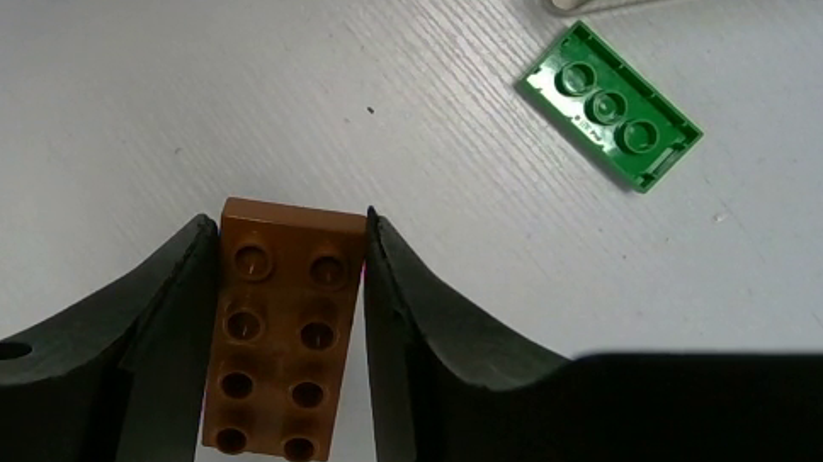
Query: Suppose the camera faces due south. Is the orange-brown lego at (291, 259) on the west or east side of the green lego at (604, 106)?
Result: east
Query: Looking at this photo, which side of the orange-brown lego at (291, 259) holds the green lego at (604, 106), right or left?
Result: right
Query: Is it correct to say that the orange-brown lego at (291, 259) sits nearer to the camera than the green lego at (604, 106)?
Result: yes
